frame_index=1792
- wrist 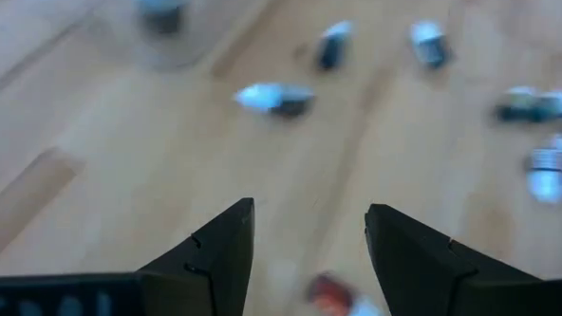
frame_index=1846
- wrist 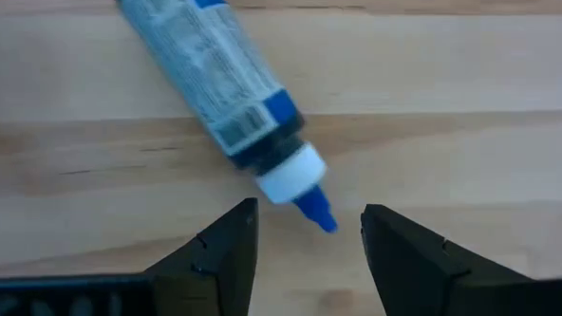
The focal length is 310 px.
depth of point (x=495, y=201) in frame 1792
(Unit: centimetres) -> approximately 24.2 cm
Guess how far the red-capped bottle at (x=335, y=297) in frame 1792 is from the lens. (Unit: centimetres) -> approximately 16.7 cm
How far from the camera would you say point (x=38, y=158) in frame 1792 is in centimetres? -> approximately 17.4 cm
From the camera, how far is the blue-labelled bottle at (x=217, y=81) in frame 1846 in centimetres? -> approximately 10.9 cm
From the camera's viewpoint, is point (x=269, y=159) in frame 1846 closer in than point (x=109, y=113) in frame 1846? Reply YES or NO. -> YES
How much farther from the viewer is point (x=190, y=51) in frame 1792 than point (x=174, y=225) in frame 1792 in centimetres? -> approximately 4.9 cm
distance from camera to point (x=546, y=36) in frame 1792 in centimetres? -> approximately 36.1 cm
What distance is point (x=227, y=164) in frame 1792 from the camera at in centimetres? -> approximately 20.0 cm
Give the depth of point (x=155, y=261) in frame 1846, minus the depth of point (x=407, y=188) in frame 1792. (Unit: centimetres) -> -6.9 cm
